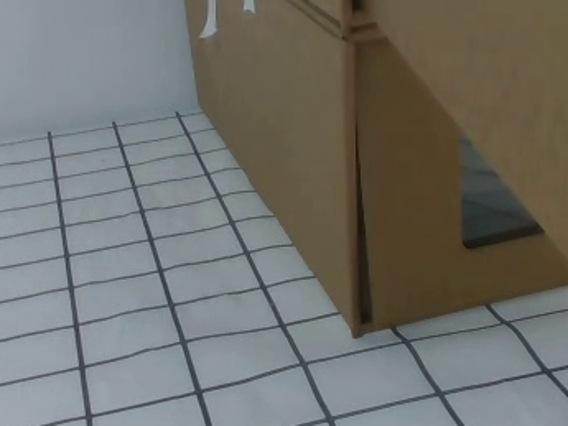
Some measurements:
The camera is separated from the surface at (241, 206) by 582 millimeters.
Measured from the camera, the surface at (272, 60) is 496 millimeters away.
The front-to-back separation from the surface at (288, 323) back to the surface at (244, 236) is 83 millimeters.
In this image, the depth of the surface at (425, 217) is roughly 440 millimeters.
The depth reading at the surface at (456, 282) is 458 millimeters.
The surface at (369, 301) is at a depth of 448 millimeters.
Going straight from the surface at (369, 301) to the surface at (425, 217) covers 45 millimeters.
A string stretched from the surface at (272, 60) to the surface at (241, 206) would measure 113 millimeters.
